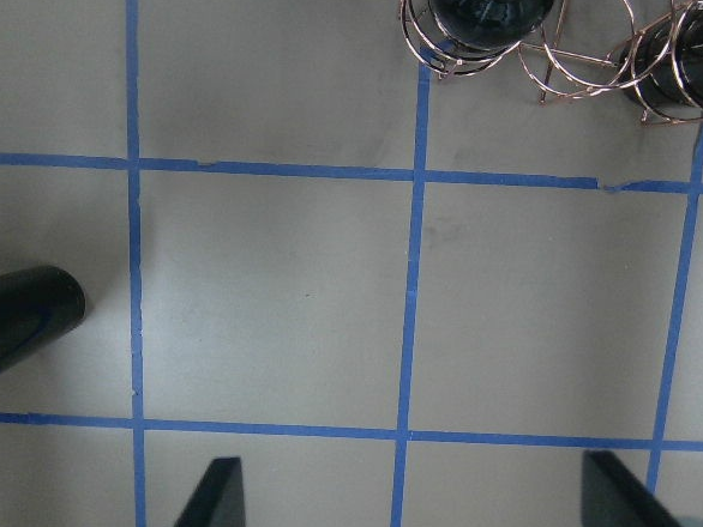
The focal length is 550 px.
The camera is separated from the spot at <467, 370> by 500 millimetres.
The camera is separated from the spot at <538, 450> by 512 millimetres.
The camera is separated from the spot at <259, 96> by 463 millimetres.
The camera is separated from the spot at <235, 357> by 506 millimetres.
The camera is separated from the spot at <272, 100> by 464 millimetres.
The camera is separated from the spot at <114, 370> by 512 millimetres.
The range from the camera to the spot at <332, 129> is 466 millimetres.
